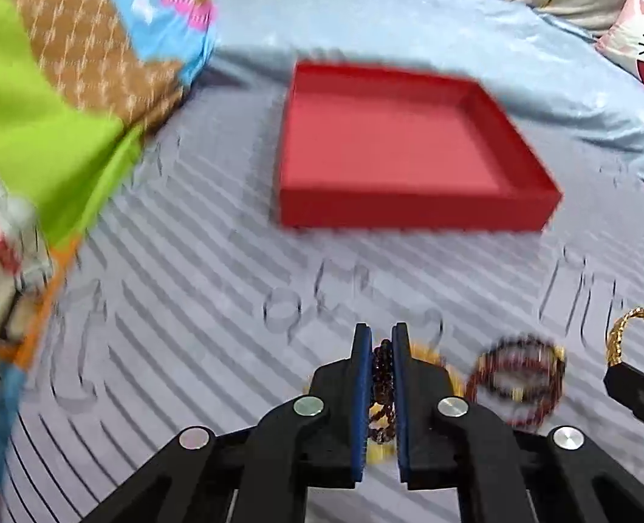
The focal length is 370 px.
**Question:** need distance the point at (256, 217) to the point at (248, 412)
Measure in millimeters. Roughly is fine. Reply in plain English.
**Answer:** Around 158 millimeters.

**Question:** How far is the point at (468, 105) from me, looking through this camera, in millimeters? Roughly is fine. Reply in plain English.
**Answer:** About 437 millimeters from the camera.

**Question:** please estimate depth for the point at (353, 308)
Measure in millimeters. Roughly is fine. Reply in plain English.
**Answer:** Somewhere near 255 millimeters.

